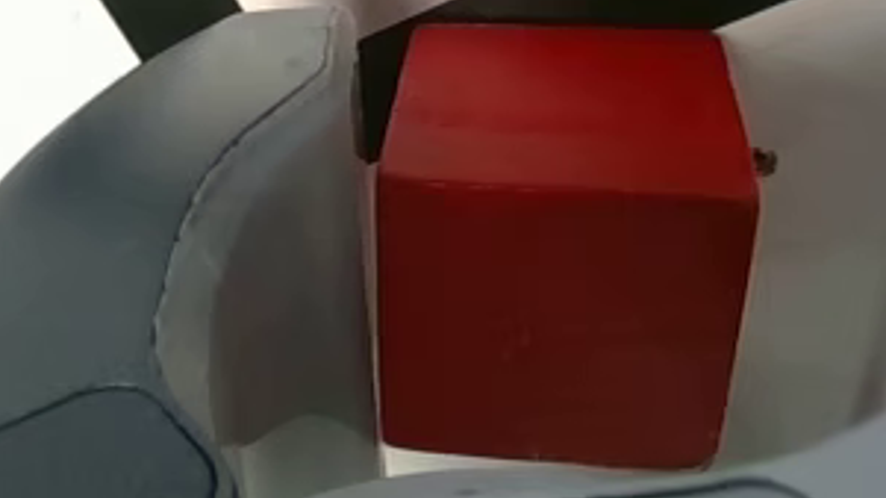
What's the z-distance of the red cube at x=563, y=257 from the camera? It's 12.1cm away.
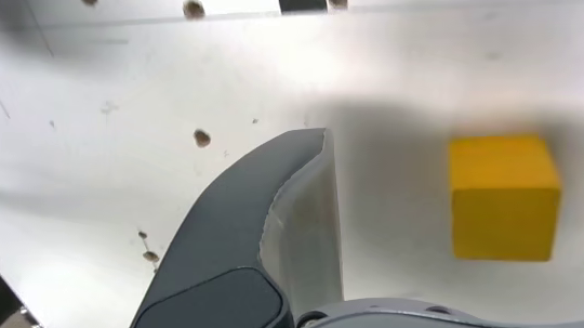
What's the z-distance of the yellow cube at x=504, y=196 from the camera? It's 16.3cm away.
